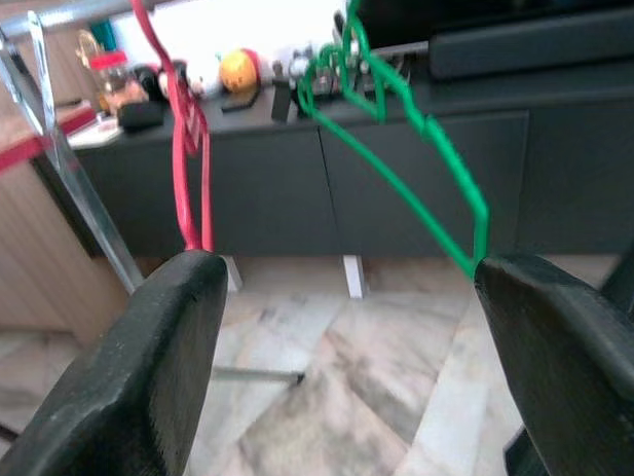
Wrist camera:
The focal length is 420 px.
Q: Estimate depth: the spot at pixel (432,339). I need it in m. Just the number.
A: 1.035
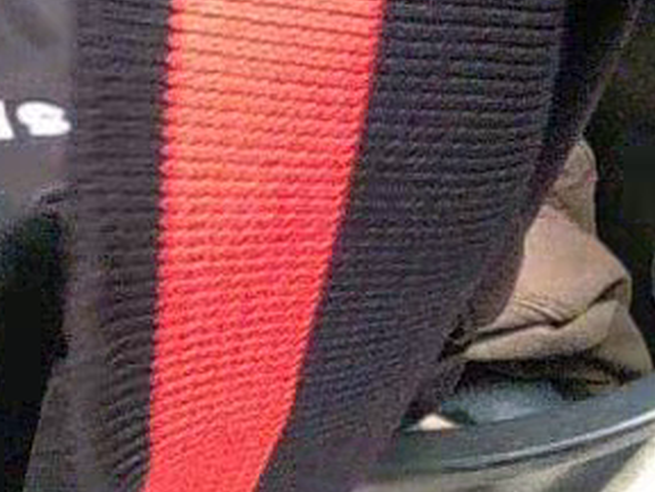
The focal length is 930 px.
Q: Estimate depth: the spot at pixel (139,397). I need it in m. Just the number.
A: 0.079
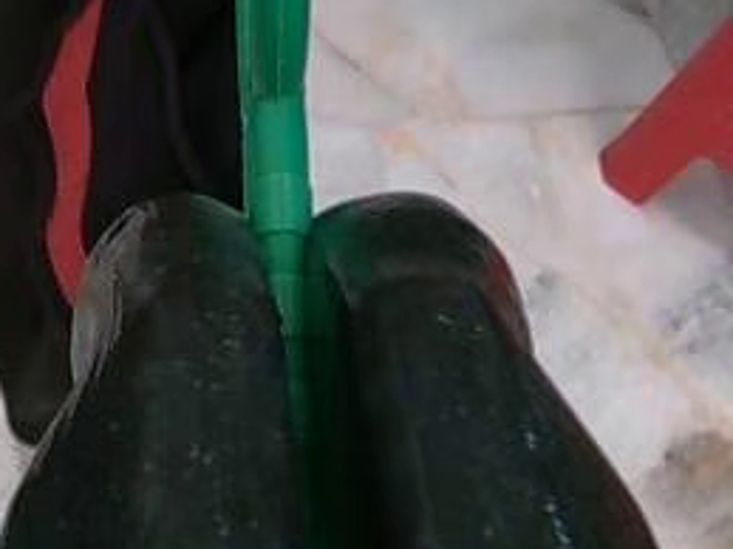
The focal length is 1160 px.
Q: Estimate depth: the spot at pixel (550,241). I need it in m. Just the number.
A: 1.051
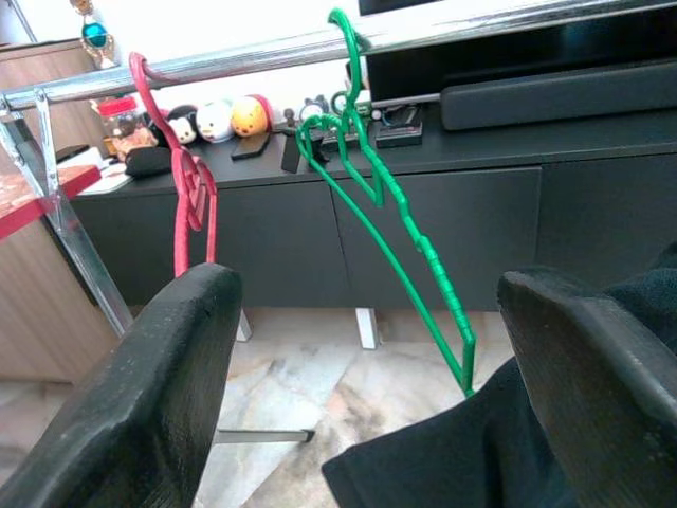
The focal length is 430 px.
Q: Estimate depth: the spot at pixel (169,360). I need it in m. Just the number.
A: 0.062
